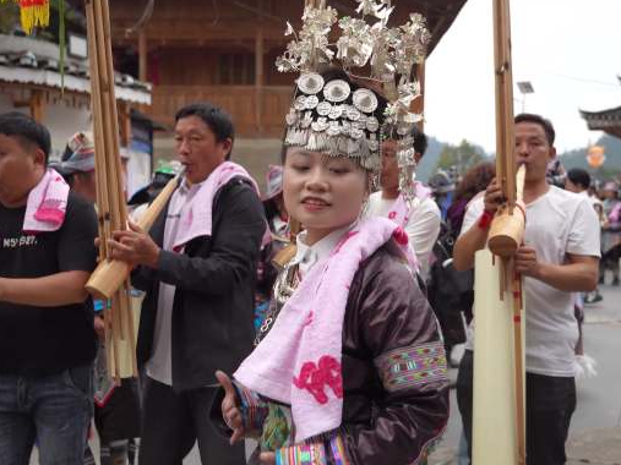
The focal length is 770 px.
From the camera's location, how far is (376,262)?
178 cm

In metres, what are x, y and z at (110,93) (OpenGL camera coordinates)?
(-0.62, 0.43, -2.38)

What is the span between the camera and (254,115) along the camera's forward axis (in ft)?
59.9

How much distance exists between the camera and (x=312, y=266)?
6.12ft

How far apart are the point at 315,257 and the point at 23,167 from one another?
1396 mm

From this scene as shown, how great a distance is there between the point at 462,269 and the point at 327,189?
163 cm

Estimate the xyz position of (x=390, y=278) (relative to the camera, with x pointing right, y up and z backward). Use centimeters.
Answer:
(18, -10, -173)

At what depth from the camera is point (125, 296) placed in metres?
2.61

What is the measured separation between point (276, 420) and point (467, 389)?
1.69m

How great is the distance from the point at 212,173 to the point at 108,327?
767 mm

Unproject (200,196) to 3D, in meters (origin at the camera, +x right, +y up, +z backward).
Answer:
(-0.43, 0.14, -3.03)

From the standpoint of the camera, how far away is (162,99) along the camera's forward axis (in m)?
18.3

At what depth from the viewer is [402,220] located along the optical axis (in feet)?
12.9

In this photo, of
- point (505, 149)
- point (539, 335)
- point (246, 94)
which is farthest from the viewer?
point (246, 94)

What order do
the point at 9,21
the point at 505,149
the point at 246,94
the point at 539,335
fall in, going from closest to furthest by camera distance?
the point at 505,149
the point at 539,335
the point at 9,21
the point at 246,94

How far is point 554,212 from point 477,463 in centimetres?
109

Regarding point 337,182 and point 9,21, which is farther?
point 9,21

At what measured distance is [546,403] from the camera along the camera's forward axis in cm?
299

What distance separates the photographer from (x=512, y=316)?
2586 mm

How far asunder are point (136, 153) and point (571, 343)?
1241cm

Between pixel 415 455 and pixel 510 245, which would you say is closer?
pixel 415 455

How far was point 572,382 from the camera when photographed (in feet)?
10.0

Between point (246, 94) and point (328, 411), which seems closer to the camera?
point (328, 411)
